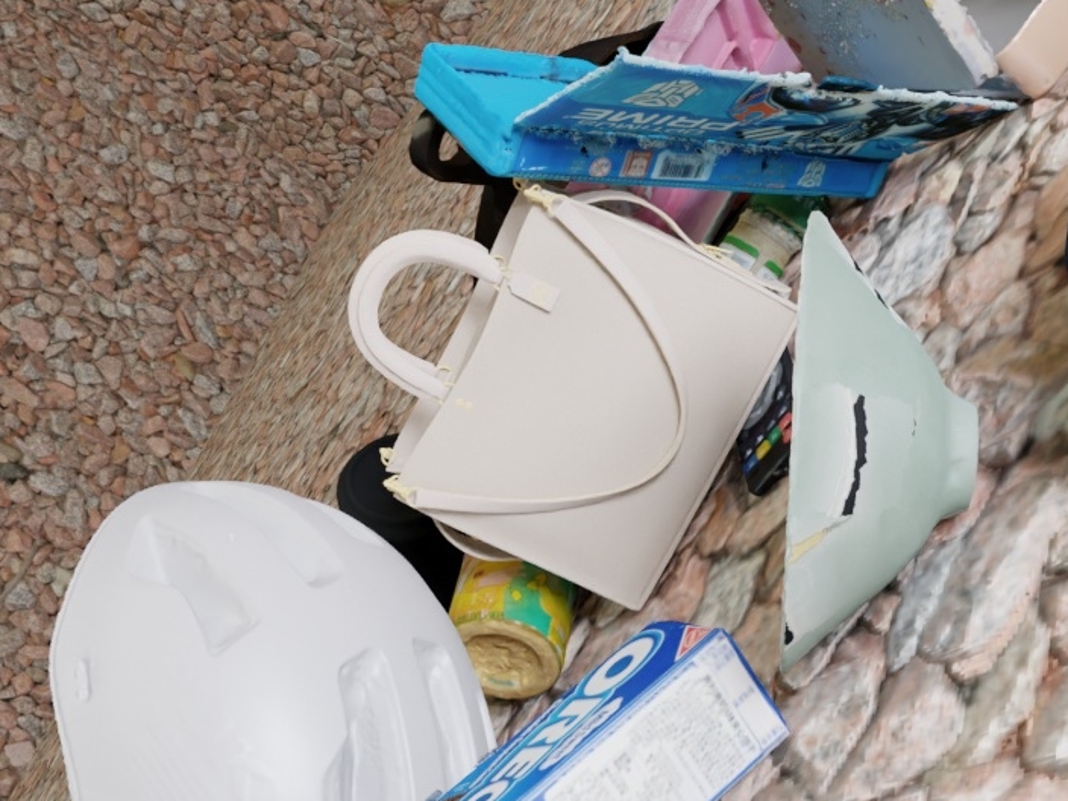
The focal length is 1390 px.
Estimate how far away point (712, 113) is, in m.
0.640
